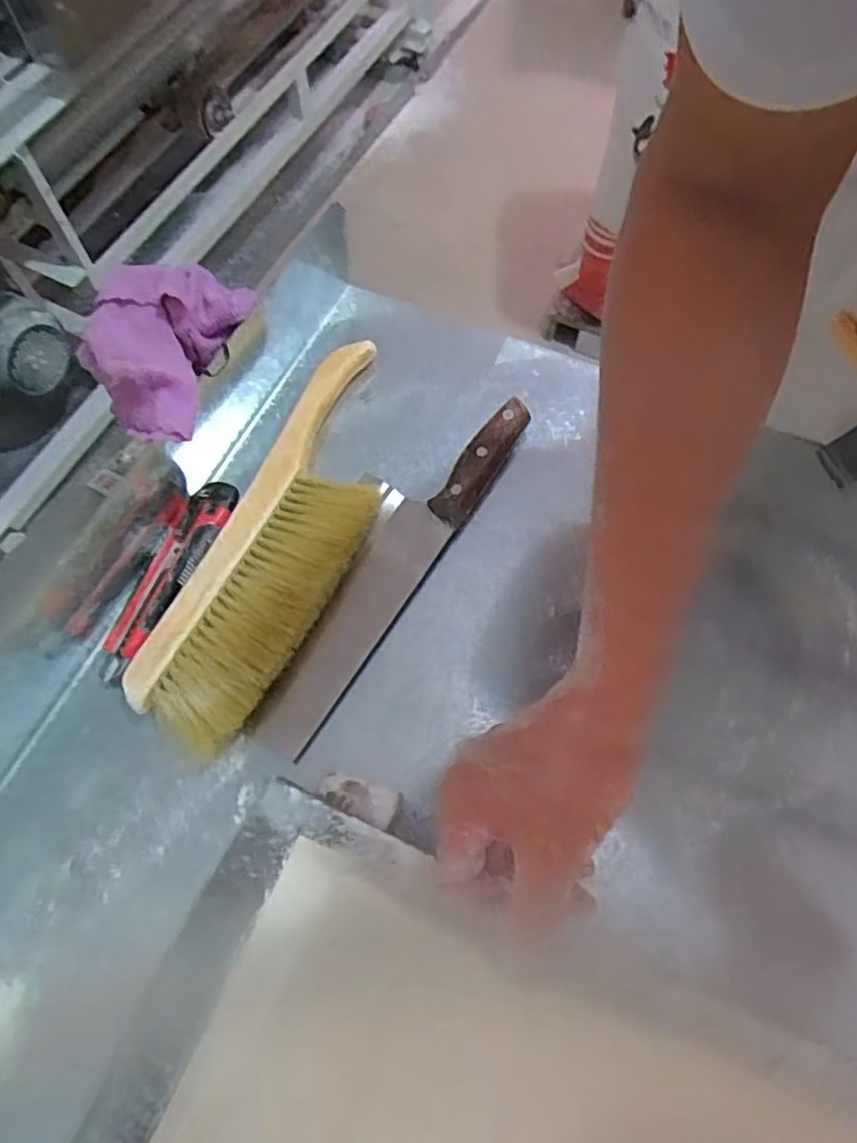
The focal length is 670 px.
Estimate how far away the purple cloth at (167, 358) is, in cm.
46.1
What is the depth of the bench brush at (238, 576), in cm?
49.6
